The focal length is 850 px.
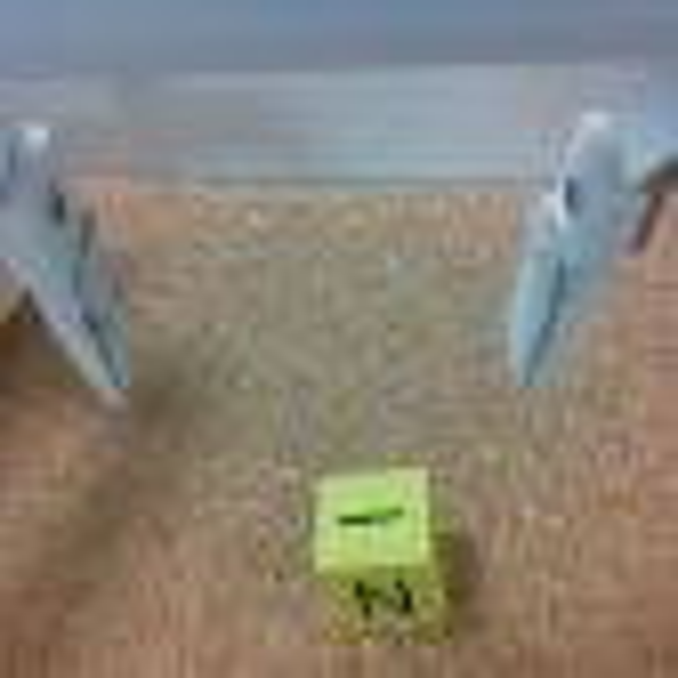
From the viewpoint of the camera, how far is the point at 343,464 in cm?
31.3

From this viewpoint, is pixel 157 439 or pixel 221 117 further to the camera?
pixel 221 117

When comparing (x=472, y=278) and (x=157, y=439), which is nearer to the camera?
(x=157, y=439)

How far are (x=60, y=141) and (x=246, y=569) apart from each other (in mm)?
321

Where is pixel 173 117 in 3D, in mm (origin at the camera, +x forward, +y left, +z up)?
(470, 96, 123)

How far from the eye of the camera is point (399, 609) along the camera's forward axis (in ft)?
0.839

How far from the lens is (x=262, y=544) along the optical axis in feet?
0.967

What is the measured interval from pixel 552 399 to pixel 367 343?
82mm

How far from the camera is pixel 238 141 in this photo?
0.468 m

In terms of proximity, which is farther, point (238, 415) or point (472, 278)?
point (472, 278)

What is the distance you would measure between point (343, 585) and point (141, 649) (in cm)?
7.6

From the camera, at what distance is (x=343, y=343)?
1.179ft

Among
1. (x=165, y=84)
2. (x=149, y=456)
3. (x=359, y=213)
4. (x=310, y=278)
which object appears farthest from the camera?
(x=165, y=84)

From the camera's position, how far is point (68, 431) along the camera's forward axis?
35.5 centimetres

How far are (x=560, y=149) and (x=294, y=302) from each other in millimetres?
154

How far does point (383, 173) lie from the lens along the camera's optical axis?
1.480ft

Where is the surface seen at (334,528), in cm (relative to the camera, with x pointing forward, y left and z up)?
(25.0, 0.4, -5.6)

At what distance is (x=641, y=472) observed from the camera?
0.283 meters

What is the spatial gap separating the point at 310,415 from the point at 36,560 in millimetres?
113

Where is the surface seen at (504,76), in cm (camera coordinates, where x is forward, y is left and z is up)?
(40.6, -7.5, 12.6)

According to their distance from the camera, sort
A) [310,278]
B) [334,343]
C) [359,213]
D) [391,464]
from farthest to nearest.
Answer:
1. [359,213]
2. [310,278]
3. [334,343]
4. [391,464]

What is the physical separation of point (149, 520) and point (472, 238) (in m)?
0.190

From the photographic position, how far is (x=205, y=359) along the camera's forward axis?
0.371 metres
